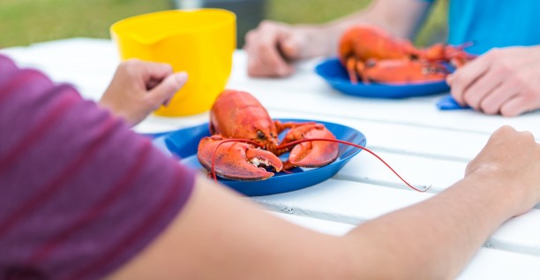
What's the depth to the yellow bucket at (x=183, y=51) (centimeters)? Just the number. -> 143.0
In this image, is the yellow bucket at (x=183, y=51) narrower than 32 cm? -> yes
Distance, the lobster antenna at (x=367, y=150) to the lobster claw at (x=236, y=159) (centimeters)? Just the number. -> 15.5
